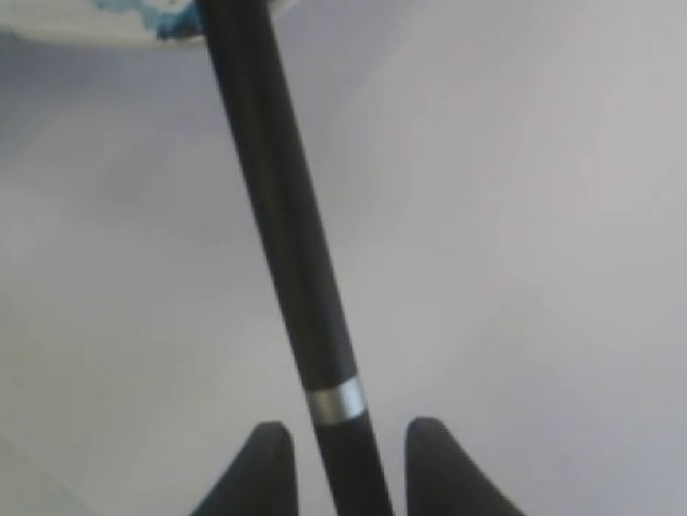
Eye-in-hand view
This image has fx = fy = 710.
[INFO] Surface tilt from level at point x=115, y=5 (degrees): 40
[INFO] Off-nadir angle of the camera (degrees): 10
